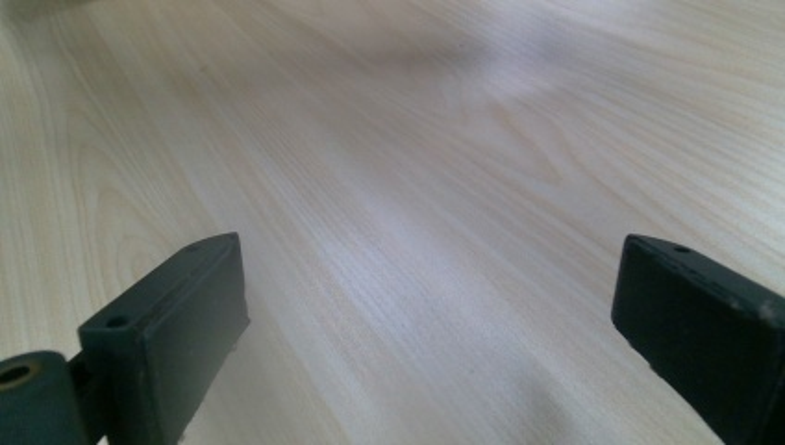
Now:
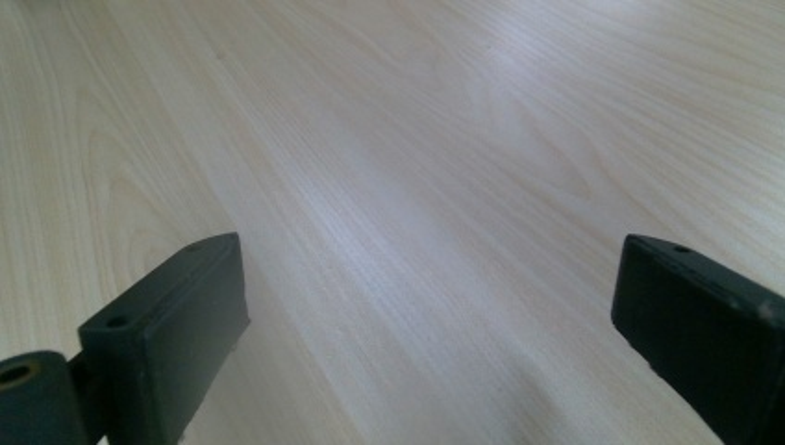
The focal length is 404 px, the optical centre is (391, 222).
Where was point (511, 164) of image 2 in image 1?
[484, 156]
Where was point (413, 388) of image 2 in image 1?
[388, 373]
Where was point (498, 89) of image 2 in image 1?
[471, 86]
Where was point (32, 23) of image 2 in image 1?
[25, 46]
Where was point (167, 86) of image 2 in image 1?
[153, 99]
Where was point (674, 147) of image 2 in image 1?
[642, 132]
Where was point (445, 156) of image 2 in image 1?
[419, 152]
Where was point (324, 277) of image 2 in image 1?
[303, 272]
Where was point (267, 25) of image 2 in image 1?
[249, 36]
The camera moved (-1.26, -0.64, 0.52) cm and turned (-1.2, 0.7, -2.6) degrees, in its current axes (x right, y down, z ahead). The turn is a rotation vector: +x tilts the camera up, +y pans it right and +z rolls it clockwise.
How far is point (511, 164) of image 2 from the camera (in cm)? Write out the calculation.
Match in image 1: (484, 156)
Lens distortion: small
Corrected for the turn = (484, 156) rotated by (1.2, -0.7, 2.6) degrees = (482, 152)
Shift in x = 482 - 511 = -29 px
Pixels from centre = 482 - 391 = 91 px
Depth = (focal length * move right - pixels from centre * move ahead) / shift = (404 * (-1.26) - 91 * 0.52) / (-29) = (-509.04 - 47.32) / (-29) = -556.36 / (-29) = 19.2 cm
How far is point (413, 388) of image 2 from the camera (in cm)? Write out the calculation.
Match in image 1: (388, 373)
Lens distortion: small
Corrected for the turn = (388, 373) rotated by (1.2, -0.7, 2.6) degrees = (376, 363)
Shift in x = 376 - 413 = -37 px
Pixels from centre = 376 - 391 = -15 px
Depth = (focal length * move right - pixels from centre * move ahead) / shift = (404 * (-1.26) - (-15) * 0.52) / (-37) = (-509.04 - (-7.8)) / (-37) = -501.24 / (-37) = 13.5 cm
